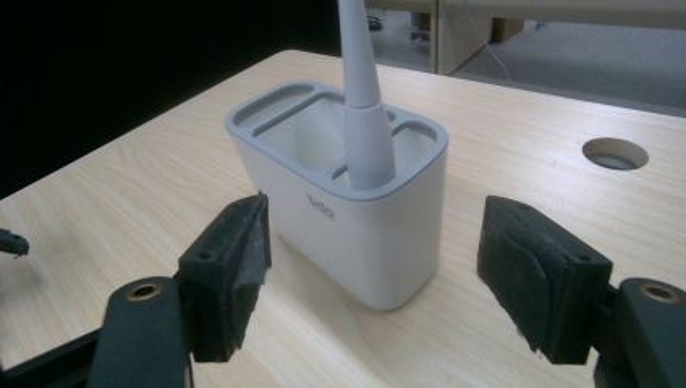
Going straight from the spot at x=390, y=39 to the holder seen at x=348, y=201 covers 236 centimetres.
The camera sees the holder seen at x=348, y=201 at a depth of 17 centimetres.
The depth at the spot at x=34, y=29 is 55 centimetres.
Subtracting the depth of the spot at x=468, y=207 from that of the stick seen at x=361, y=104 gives -15 centimetres.
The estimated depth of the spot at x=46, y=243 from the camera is 35 centimetres.
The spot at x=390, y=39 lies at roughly 228 centimetres from the camera.
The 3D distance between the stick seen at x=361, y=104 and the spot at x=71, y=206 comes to 40 centimetres.
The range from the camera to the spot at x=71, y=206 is 39 centimetres.
